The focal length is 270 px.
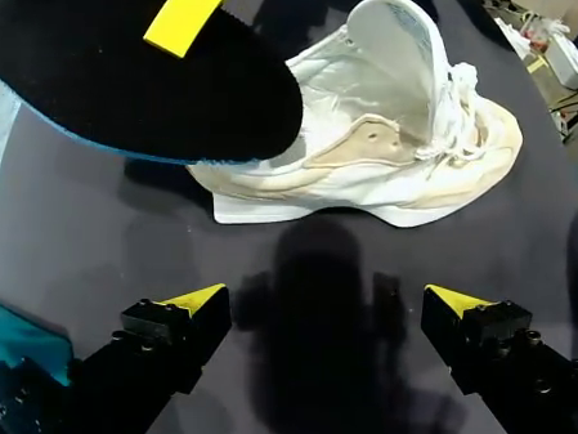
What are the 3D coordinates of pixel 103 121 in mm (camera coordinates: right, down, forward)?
(-70, -32, 79)

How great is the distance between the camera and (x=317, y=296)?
0.693 ft

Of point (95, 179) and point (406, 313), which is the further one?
point (95, 179)

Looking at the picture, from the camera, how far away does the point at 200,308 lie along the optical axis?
0.089 metres

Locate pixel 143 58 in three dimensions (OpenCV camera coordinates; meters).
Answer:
(-0.063, -0.062, 0.087)

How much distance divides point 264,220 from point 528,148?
309mm

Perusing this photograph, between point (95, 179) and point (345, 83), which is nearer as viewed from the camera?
point (345, 83)

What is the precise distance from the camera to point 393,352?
0.194m

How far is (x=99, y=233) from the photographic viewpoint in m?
0.241

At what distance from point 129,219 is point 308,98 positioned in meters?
0.206

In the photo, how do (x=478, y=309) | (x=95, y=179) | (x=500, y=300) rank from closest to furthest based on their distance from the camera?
(x=478, y=309) → (x=500, y=300) → (x=95, y=179)

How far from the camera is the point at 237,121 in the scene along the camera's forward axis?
0.118 meters

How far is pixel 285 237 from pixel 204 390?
0.524 ft

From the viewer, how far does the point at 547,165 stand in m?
0.213

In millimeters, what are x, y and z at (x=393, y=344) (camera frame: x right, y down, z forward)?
(81, 107, 195)

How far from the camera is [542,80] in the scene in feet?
3.602

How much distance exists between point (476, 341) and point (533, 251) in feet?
0.771

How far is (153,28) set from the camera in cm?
8.3

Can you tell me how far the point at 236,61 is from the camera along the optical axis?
0.376 ft

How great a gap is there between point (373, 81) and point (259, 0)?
298mm

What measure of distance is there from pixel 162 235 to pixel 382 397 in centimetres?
23.9

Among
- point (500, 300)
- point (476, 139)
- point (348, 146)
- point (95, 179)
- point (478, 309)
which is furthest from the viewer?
point (95, 179)

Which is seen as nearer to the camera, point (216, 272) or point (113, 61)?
point (113, 61)
